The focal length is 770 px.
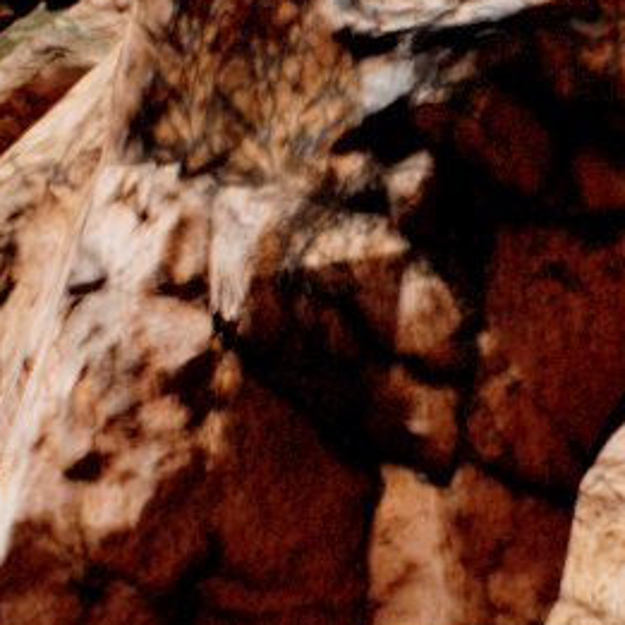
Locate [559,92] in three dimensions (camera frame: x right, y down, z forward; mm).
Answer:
(2588, -2316, 7873)

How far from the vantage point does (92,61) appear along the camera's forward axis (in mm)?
20255

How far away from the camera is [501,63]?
300 inches

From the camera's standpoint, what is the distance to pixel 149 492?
27.1 feet

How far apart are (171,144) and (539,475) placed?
5857 millimetres

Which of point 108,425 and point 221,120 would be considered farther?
point 221,120

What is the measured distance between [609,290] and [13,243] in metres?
11.7

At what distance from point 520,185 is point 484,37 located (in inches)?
62.3

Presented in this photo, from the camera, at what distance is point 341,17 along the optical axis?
8.32m

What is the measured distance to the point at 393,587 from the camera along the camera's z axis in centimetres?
831

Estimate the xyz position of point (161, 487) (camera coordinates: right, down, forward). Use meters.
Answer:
(-1.60, 1.84, 8.29)

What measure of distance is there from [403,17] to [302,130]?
1.65 m

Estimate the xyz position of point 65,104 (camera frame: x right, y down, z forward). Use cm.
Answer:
(-621, -530, 1918)

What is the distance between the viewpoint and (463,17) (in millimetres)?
8027

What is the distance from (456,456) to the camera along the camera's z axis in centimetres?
797

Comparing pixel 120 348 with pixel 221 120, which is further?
pixel 221 120

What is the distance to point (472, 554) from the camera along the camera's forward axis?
8.01 meters

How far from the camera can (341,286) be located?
8.02m

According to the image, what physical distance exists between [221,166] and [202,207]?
1.80 feet

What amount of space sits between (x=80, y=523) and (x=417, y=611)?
11.9 feet
